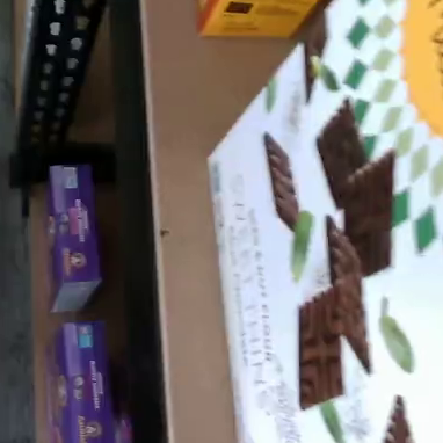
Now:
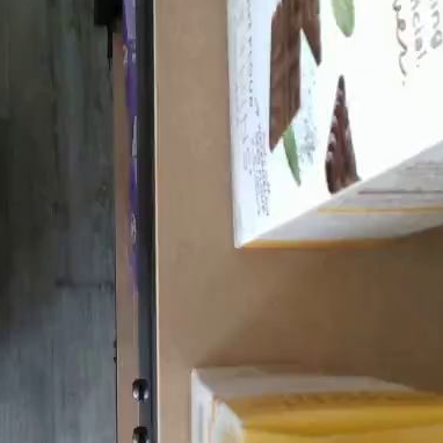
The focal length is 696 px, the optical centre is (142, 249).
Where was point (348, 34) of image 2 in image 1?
[407, 370]
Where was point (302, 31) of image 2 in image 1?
[343, 338]
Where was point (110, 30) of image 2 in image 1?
[25, 193]
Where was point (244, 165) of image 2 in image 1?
[257, 403]
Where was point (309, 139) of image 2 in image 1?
[357, 424]
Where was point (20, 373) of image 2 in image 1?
out of view
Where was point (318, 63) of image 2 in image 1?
[368, 372]
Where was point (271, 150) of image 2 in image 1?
[302, 409]
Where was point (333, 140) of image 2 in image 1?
[391, 438]
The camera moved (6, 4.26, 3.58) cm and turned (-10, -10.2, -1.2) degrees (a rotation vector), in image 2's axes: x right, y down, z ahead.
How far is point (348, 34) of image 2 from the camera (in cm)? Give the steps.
Match in image 1: (407, 370)
Lens distortion: small
Corrected for the turn = (407, 370) rotated by (10, 10.2, 1.2) degrees = (554, 260)
Shift in y = 260 - 34 = 226 px
Pixels from centre = 260 - 249 = 11 px
Depth = (focal length · move down - pixels from centre · move ahead) / shift = (696 · 4.26 - 11 · 3.58) / 226 = (2964.96 - 39.38) / 226 = 2925.58 / 226 = 12.9 cm
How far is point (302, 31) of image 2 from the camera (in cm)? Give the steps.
Match in image 1: (343, 338)
Lens distortion: small
Corrected for the turn = (343, 338) rotated by (10, 10.2, 1.2) degrees = (483, 223)
Shift in y = 223 - 31 = 192 px
Pixels from centre = 223 - 249 = -26 px
Depth = (focal length · move down - pixels from centre · move ahead) / shift = (696 · 4.26 - (-26) · 3.58) / 192 = (2964.96 - (-93.08)) / 192 = 3058.04 / 192 = 15.9 cm
